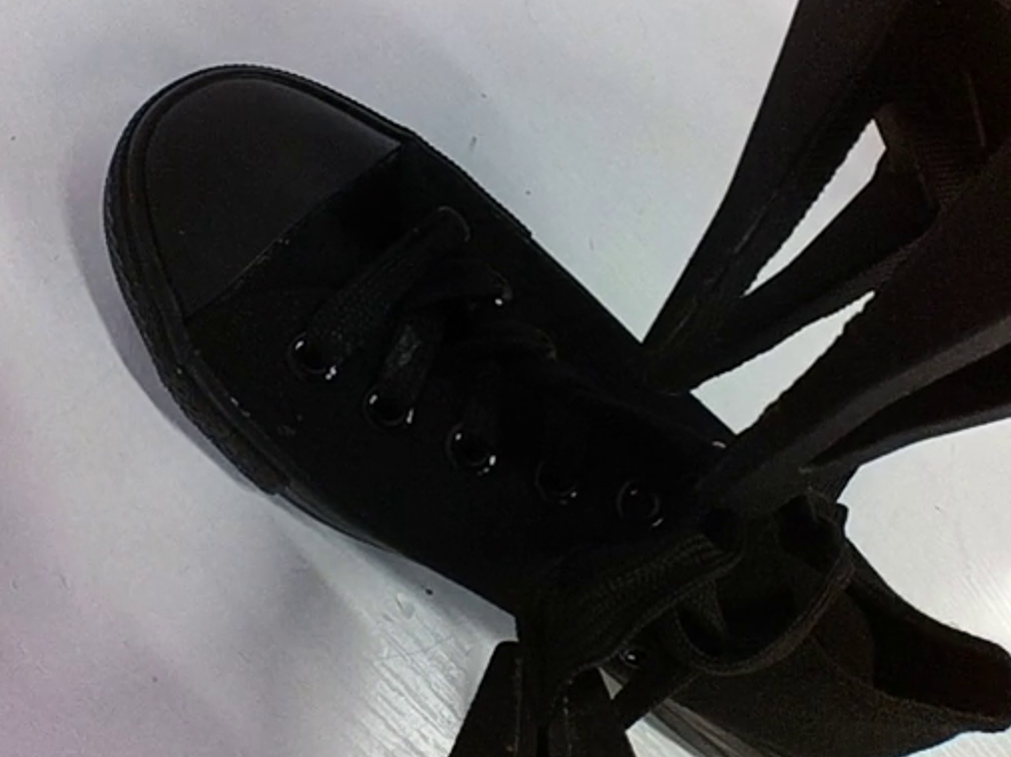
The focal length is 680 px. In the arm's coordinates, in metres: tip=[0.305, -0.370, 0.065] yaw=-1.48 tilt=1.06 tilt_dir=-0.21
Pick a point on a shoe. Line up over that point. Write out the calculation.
Shoe: at (354, 320)
Going straight down, the gripper lands at: (426, 666)
Offset right in the picture: about -0.034 m
Offset up in the picture: about 0.056 m
Picture right, in the arm's axes = (cos(yaw), sin(yaw)) = (cos(-1.48), sin(-1.48)) = (0.091, -0.996)
Picture up, in the arm's axes = (-sin(yaw), cos(yaw)) = (0.996, 0.091)
Move = offset right * picture right + offset up * picture up = -0.034 * (0.091, -0.996) + 0.056 * (0.996, 0.091) = (0.053, 0.039) m
Goal = tip + move = (0.305, -0.370) + (0.053, 0.039) = (0.358, -0.331) m
Length of the move = sqrt(0.053^2 + 0.039^2) = 0.066 m
Lined up to begin with (within 0.02 m)? 0.066 >= 0.02, so no
